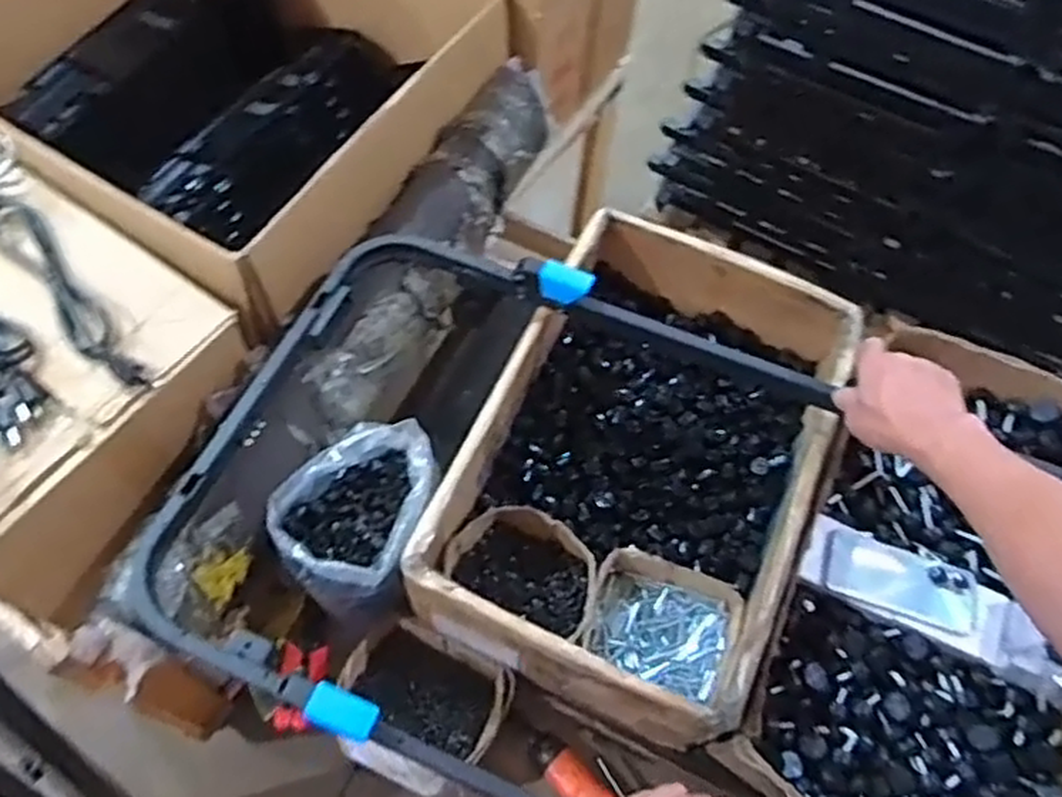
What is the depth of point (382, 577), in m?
0.80
